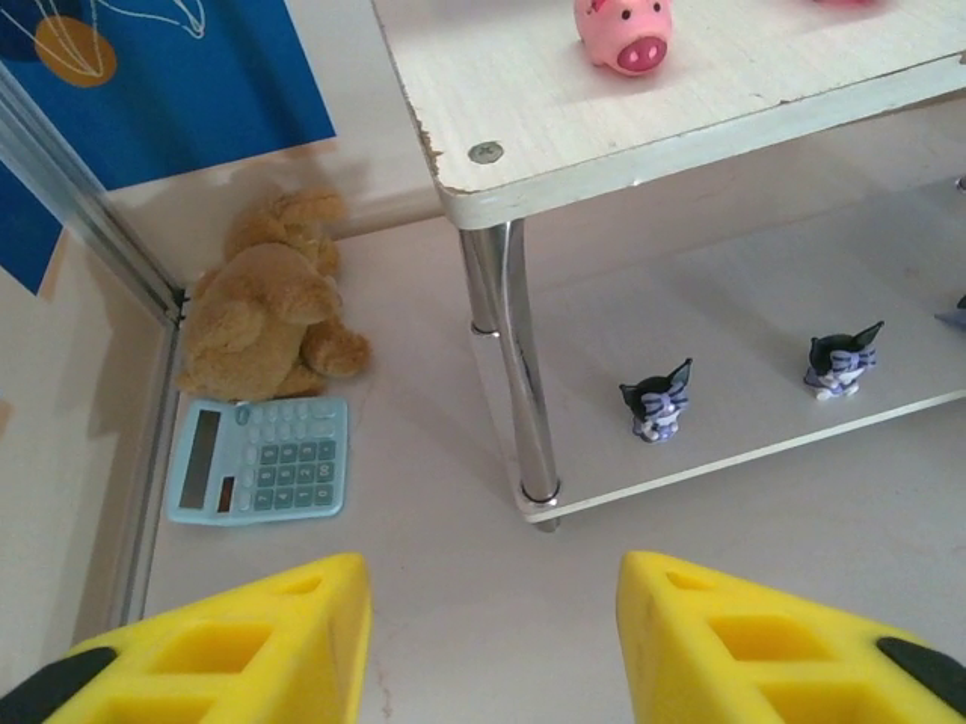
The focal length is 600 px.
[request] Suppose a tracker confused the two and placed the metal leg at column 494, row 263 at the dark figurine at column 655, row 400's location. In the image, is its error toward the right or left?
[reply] Right.
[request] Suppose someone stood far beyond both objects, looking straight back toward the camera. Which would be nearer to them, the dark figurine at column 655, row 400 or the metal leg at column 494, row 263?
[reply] The dark figurine.
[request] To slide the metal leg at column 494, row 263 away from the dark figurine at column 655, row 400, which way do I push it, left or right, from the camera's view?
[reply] Left.
